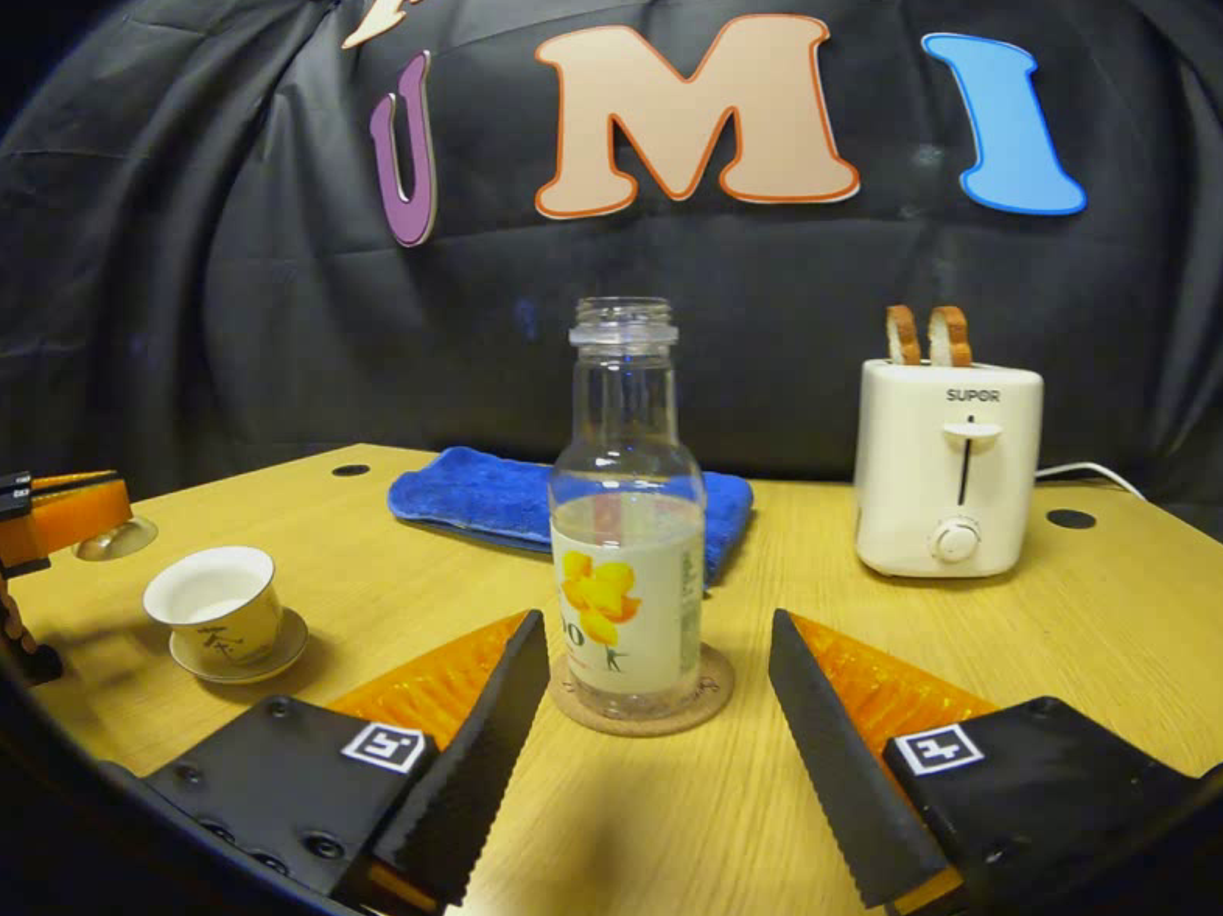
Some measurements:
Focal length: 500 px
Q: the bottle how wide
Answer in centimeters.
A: 5.4 centimetres
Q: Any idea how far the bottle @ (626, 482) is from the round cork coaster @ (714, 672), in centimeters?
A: 13.7 centimetres
